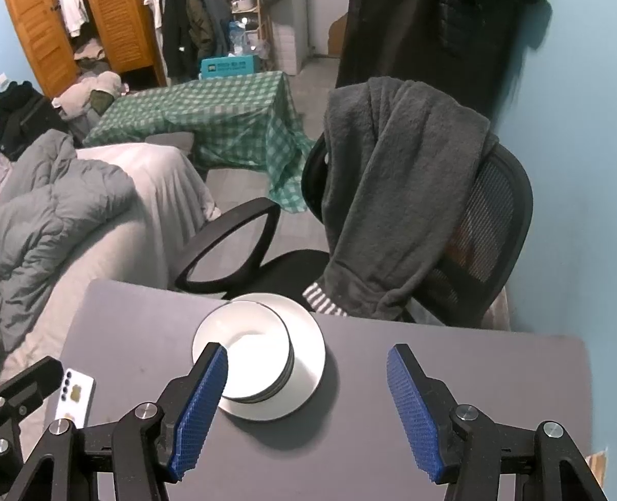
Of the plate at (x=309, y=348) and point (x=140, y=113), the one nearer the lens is the plate at (x=309, y=348).
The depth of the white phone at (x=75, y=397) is 13.3 inches.
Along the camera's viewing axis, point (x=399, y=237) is 20.0 inches out.
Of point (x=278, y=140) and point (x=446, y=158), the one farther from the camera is point (x=278, y=140).
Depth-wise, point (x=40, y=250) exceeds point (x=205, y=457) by 12.9 inches.
